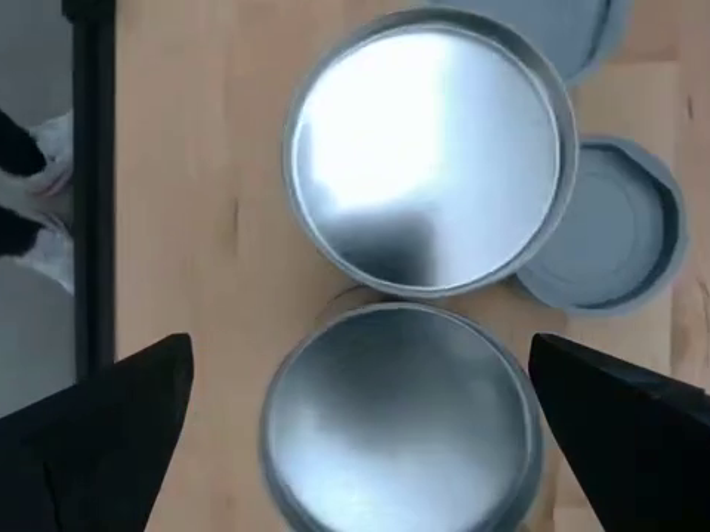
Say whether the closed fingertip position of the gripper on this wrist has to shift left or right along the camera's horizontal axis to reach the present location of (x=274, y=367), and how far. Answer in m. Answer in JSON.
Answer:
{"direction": "left", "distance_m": 0.039}

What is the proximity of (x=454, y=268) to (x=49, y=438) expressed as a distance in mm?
90

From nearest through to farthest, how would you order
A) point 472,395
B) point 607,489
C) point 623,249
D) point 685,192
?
point 607,489 → point 472,395 → point 623,249 → point 685,192

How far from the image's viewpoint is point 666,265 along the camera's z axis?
0.587 feet

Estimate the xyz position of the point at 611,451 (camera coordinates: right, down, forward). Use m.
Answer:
(0.044, 0.032, 0.085)

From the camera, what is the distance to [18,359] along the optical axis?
989 millimetres

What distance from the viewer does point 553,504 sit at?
8.33 inches

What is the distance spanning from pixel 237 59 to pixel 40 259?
0.97 metres

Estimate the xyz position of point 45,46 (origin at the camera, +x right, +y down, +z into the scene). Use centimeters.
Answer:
(-67.0, -47.5, 98.9)

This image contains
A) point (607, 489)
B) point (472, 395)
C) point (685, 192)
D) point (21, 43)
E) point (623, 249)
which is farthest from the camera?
point (21, 43)

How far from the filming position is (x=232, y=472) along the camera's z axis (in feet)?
0.70

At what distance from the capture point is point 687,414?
0.07 m

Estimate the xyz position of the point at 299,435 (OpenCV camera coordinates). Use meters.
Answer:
(-0.014, 0.042, 0.117)

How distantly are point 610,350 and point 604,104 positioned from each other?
0.341ft

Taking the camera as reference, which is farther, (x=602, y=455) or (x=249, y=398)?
(x=249, y=398)

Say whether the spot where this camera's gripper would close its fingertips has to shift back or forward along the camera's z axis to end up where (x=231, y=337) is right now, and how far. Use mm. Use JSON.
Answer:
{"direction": "forward", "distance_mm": 102}

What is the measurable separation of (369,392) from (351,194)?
0.159ft

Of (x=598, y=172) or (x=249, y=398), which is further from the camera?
(x=249, y=398)

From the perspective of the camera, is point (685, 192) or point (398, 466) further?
point (685, 192)

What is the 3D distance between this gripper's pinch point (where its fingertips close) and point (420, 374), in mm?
15

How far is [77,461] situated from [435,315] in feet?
0.26

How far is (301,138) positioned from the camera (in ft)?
0.39

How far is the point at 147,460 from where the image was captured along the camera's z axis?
3.19 inches

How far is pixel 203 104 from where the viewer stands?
0.21 m

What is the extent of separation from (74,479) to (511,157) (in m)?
0.11

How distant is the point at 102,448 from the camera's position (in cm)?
6.7

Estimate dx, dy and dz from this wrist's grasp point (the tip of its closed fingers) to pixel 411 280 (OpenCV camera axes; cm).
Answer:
(1.0, -1.6, 1.0)
